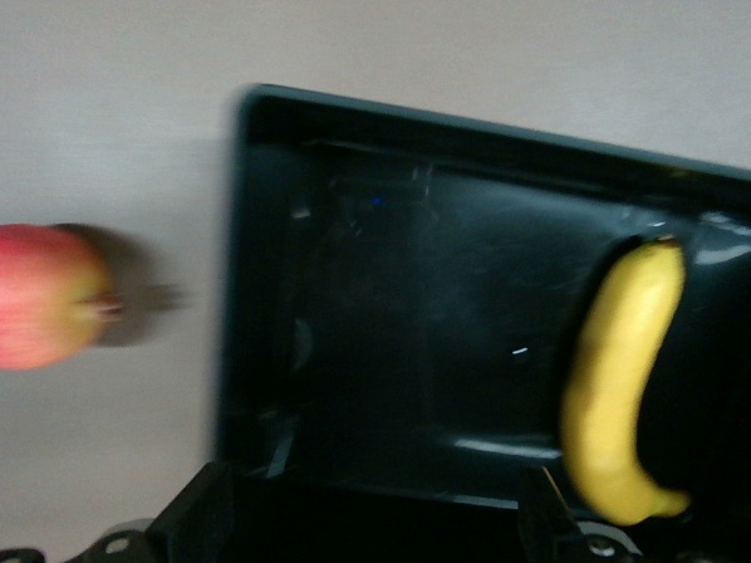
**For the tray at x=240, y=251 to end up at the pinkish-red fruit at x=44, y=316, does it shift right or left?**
Left

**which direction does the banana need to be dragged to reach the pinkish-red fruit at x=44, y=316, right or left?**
Left

